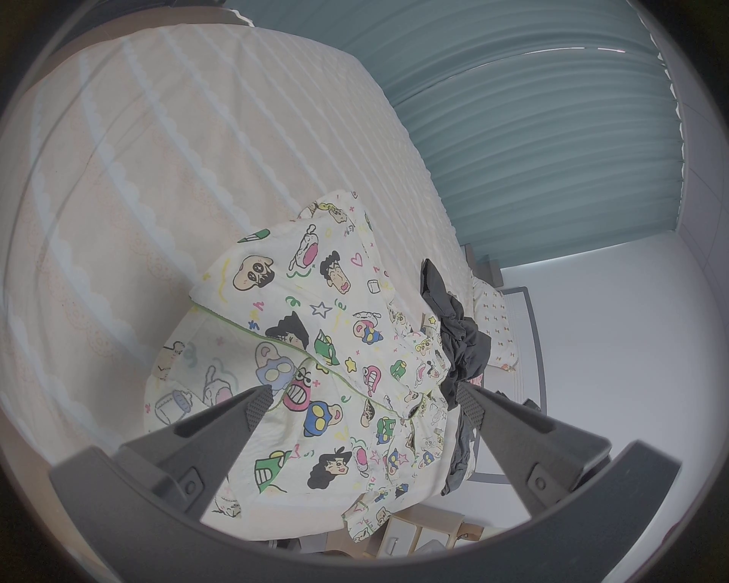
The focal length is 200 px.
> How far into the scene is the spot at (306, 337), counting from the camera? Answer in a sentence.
That's 0.215 m.
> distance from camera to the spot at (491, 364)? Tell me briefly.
About 1.127 m from the camera.
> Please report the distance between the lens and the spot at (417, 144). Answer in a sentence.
The camera is 1.121 m from the spot at (417, 144).
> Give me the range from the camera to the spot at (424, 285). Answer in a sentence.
It's about 0.536 m away.
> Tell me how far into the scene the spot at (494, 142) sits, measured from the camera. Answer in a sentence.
Its depth is about 0.939 m.
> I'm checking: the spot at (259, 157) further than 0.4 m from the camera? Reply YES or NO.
NO
